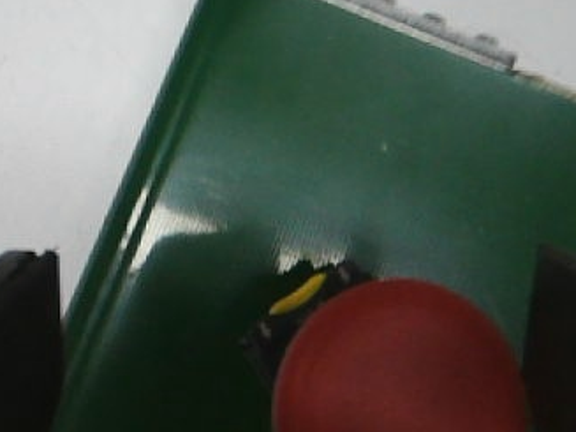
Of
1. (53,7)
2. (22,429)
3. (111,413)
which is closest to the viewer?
(22,429)

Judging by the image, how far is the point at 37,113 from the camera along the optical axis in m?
0.270

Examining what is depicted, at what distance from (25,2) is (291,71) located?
11.4 centimetres

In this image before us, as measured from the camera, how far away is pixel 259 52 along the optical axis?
0.203 metres

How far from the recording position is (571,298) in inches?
4.49

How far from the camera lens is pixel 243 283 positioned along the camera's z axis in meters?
0.202

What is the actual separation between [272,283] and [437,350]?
73 millimetres

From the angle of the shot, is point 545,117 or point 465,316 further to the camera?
point 545,117

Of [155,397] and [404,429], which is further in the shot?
[155,397]

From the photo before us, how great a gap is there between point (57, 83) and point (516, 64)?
14.9 centimetres

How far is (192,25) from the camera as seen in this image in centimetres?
20.9

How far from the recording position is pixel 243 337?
0.642ft

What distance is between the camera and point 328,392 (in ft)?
0.439

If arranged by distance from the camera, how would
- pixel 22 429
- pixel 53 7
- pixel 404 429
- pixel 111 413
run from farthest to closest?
pixel 53 7 → pixel 111 413 → pixel 404 429 → pixel 22 429

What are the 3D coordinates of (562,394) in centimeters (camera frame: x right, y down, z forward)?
(3.6, 2.3, 11.6)

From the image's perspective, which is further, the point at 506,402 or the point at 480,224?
the point at 480,224

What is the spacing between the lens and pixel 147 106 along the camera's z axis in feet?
0.895

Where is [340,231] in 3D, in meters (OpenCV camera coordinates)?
(0.012, 0.004, 0.204)

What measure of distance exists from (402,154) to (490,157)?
0.021 meters

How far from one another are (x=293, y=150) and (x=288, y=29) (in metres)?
0.029

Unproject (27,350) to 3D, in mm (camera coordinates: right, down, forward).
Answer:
(-32, 16, 109)

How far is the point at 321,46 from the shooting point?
20.4 cm

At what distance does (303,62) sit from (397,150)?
0.100ft
